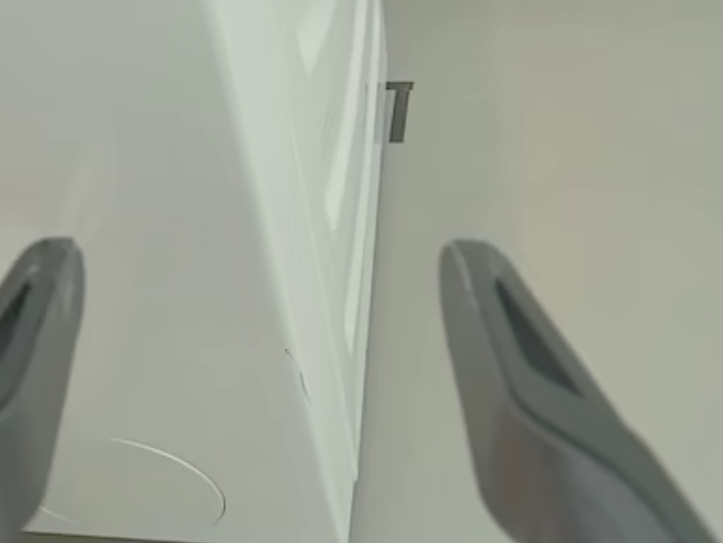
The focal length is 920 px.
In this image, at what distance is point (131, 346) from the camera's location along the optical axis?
0.340 meters

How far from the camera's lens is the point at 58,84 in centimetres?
25.1

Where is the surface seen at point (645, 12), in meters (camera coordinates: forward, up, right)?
(0.812, 0.221, 0.232)

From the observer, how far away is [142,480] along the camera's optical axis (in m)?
0.418

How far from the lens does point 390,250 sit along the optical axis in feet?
2.107

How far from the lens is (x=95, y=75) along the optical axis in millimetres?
249

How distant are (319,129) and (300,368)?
0.112 metres

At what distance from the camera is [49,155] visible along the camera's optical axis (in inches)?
10.62

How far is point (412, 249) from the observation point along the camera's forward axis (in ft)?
2.106

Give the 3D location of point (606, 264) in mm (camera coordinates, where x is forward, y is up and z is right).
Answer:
(623, 6, 152)

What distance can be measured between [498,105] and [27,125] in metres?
0.533

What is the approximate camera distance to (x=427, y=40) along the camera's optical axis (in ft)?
2.693

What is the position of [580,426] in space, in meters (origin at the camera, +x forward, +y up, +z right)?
(0.086, -0.014, 0.019)

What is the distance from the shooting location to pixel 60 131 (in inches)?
10.35
